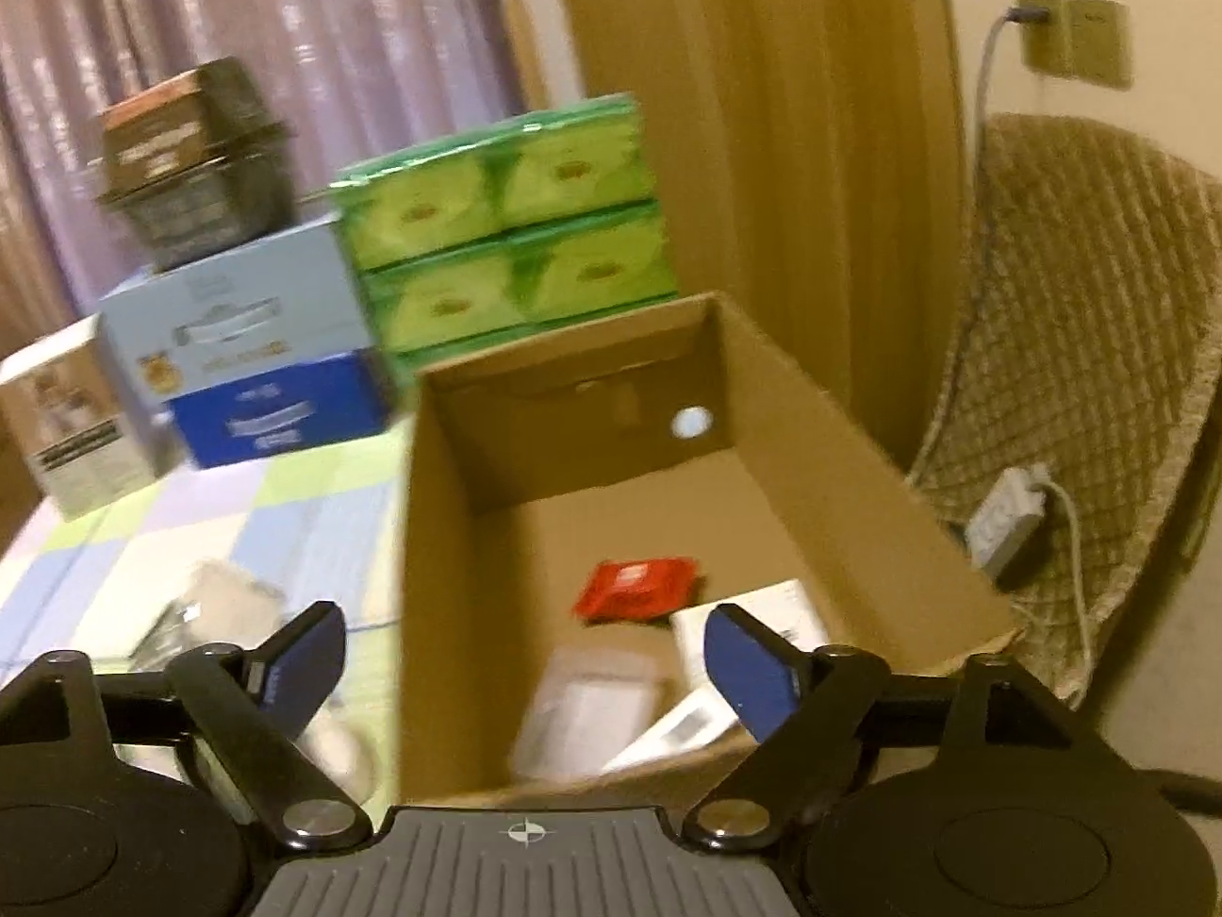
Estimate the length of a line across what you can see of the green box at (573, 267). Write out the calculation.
True span ~ 11.9 cm
Edges: (518, 280), (665, 247)
Apparent span = sqrt((665 - 518)**2 + (280 - 247)**2) = 151 px
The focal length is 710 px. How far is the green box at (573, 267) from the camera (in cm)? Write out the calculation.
Distance = focal length * true span / apparent span = 710 * 11.9 / 151 = 56.0 cm
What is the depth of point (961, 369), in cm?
75.0
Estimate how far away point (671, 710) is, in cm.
32.3
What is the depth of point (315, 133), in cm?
135.6
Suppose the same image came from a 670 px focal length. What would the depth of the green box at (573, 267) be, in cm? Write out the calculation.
Distance = focal length * true span / apparent span = 670 * 11.9 / 151 = 52.8 cm
